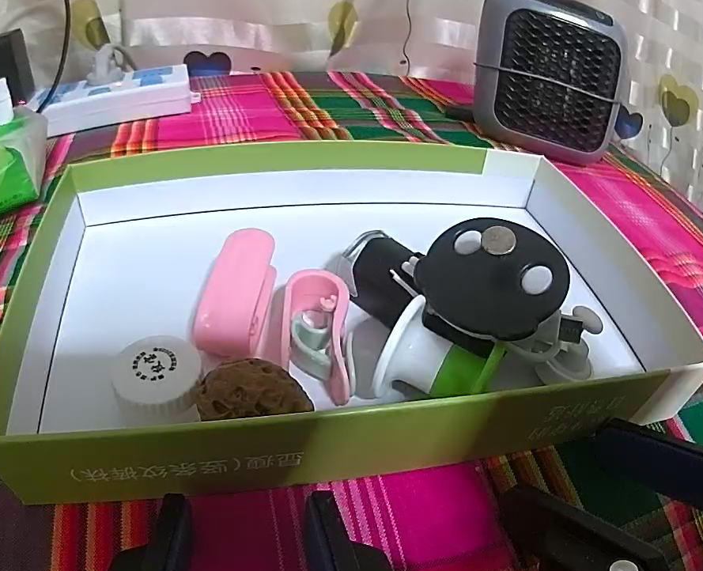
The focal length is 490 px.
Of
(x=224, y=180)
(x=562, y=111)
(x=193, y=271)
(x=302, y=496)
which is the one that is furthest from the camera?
(x=562, y=111)

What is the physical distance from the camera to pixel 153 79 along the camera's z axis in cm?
33.8

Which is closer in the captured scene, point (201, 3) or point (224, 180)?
point (224, 180)

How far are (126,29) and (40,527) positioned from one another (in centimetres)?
43.3

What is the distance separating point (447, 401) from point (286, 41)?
436 mm

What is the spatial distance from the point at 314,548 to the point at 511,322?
0.077m

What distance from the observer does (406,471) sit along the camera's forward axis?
0.133 metres

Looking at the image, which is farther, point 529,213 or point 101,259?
point 529,213

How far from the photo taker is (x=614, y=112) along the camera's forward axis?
0.331m

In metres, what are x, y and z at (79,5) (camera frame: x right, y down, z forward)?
(-0.220, -0.270, 0.339)

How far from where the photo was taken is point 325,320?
0.155 metres

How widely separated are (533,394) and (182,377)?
94 millimetres

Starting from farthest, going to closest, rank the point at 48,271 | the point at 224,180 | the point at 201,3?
1. the point at 201,3
2. the point at 224,180
3. the point at 48,271

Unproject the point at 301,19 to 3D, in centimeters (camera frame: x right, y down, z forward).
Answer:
(-3.4, -26.5, 42.9)

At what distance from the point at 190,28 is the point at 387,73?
0.683ft

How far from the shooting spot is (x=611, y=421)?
0.465 feet

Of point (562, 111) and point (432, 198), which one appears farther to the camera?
point (562, 111)

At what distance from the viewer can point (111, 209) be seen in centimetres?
20.7

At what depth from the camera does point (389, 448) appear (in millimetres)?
120

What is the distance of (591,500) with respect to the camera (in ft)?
0.440

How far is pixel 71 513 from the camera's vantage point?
106 millimetres

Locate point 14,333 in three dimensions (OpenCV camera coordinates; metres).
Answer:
(-0.097, 0.010, 0.117)

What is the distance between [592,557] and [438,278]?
0.088m
